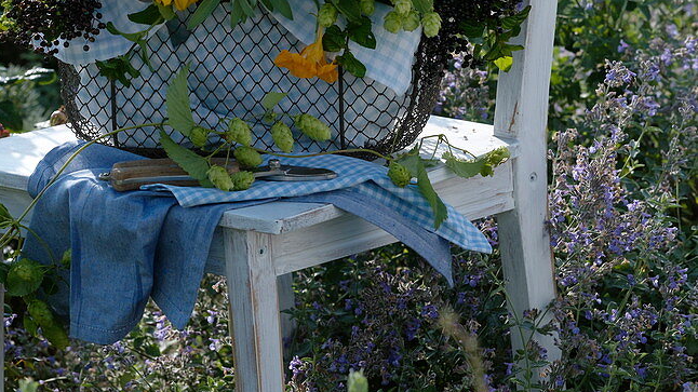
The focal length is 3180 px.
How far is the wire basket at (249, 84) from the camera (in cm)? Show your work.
Edge pixels: (62, 75), (441, 75)
Real span ≈ 35.3 cm
Span in pixels = 441 − 62 = 379 px
Distance = focal length × real span ÷ span in pixels = 3180 × 35.3 ÷ 379 = 296.2 cm
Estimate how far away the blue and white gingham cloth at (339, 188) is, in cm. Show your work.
Edge pixels: (141, 191), (489, 241)
Real span ≈ 32.3 cm
Span in pixels = √((489 − 141)² + (241 − 191)²) = 352 px
Distance = focal length × real span ÷ span in pixels = 3180 × 32.3 ÷ 352 = 291.8 cm
